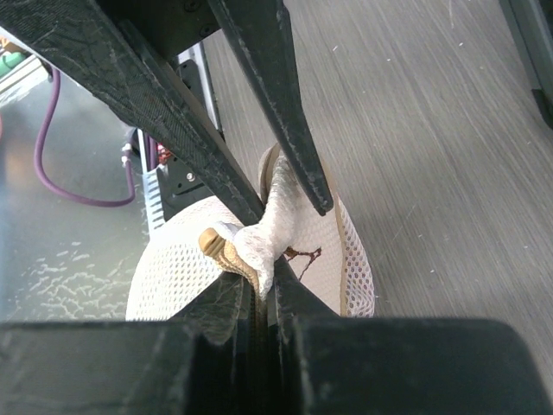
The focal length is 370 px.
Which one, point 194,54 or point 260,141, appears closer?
point 260,141

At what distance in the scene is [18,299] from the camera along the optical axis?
54.9cm

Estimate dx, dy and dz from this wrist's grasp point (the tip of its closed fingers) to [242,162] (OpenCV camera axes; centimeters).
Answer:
(-3.6, -7.5, 31.6)

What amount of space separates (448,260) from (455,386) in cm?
34.5

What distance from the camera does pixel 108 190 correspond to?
0.541 metres

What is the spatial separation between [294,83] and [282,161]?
0.032 m

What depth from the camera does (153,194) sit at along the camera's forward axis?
0.502m

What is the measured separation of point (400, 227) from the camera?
1.211 ft

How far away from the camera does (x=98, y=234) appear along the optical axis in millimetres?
523

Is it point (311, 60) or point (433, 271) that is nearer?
point (433, 271)

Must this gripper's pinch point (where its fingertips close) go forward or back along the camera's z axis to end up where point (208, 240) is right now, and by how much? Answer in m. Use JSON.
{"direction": "back", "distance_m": 0.038}

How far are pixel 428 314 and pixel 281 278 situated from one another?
0.278 m

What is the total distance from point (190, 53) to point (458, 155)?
0.395m

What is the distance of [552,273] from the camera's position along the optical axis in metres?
0.311

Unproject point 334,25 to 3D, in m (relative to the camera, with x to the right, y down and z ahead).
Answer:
(0.073, -0.227, 0.468)

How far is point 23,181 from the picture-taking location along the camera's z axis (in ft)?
2.055

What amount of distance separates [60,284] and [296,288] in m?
0.534

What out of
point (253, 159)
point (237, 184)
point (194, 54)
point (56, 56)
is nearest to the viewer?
point (56, 56)

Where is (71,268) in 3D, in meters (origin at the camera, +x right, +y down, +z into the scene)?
(-0.293, 0.087, 0.524)

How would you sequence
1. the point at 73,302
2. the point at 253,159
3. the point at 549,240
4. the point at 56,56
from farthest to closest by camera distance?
the point at 73,302
the point at 253,159
the point at 549,240
the point at 56,56

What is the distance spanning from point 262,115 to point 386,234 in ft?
0.710

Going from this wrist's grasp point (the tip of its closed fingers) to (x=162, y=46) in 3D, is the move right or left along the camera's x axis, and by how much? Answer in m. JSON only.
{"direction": "left", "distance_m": 0.033}

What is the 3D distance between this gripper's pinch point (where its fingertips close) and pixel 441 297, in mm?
252

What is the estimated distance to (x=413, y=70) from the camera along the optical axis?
16.13 inches

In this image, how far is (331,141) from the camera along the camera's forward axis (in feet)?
1.394

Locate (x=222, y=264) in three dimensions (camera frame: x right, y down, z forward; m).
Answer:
(-0.016, 0.017, 0.113)
